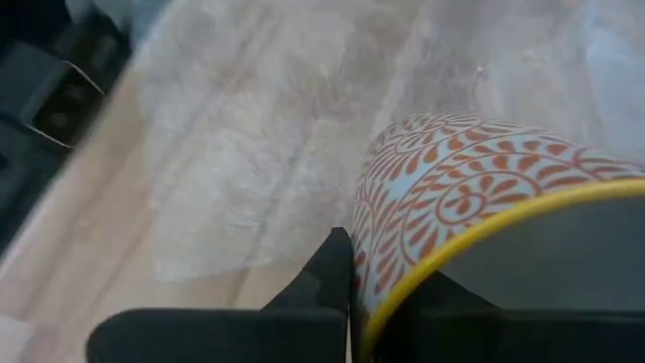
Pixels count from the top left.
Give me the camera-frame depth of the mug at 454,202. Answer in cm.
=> 7.1 cm.
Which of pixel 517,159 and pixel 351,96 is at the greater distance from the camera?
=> Pixel 351,96.
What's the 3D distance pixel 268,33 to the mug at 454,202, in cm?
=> 25.1 cm.
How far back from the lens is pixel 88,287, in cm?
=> 20.9 cm.
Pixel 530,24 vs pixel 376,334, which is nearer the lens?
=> Pixel 376,334.
